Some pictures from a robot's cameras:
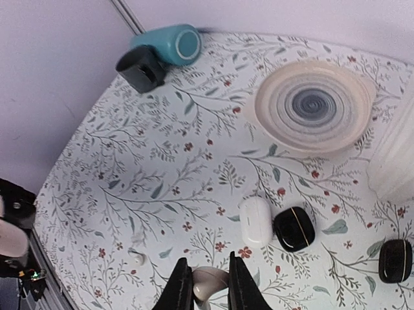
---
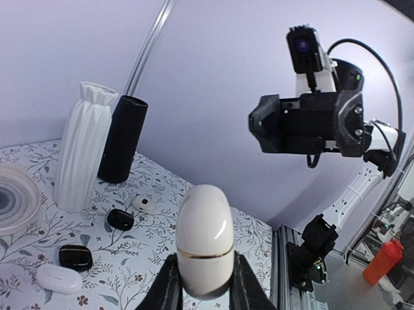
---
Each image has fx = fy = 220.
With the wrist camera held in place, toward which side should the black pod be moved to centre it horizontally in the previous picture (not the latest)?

Left

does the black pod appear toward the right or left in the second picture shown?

Left

